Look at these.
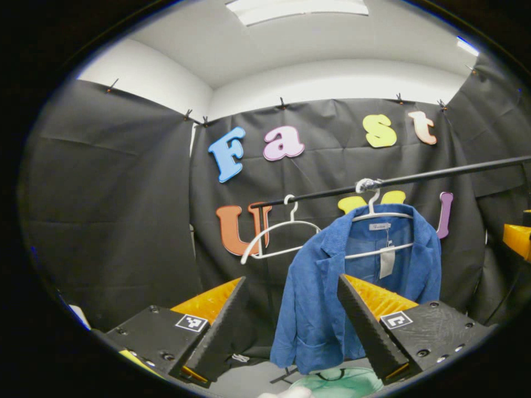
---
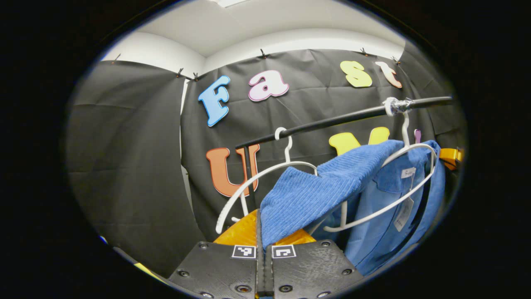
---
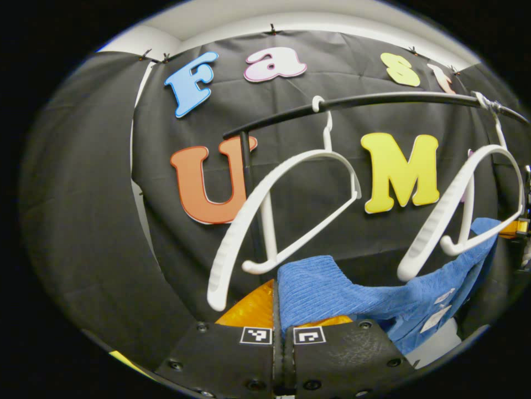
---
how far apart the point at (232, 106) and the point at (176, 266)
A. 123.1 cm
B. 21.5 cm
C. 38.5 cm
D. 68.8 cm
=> D. 68.8 cm
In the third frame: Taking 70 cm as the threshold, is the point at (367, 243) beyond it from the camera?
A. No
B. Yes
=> A. No
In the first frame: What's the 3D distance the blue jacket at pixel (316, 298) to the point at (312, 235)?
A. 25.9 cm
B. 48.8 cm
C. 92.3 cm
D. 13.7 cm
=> B. 48.8 cm
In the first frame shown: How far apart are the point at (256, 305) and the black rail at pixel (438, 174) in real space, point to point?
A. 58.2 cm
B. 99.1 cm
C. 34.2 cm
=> B. 99.1 cm
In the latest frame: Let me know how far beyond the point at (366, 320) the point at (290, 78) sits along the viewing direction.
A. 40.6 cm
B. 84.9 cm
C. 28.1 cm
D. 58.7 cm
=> A. 40.6 cm
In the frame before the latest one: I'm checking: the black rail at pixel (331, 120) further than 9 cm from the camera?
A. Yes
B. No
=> A. Yes
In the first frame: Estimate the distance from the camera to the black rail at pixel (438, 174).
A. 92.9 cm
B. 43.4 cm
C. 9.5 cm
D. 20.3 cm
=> D. 20.3 cm
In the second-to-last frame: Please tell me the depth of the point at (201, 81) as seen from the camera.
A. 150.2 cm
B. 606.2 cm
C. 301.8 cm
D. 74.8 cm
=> D. 74.8 cm
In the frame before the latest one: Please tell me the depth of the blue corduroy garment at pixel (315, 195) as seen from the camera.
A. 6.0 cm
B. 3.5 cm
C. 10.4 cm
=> C. 10.4 cm
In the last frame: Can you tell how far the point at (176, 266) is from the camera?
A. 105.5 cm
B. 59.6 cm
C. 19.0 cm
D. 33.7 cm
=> B. 59.6 cm
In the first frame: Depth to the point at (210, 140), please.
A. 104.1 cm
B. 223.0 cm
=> A. 104.1 cm
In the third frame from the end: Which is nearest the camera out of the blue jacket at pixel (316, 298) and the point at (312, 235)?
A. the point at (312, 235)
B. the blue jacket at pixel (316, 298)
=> B. the blue jacket at pixel (316, 298)
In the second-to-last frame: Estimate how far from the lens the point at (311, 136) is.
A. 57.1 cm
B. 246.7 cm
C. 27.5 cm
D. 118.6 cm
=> A. 57.1 cm
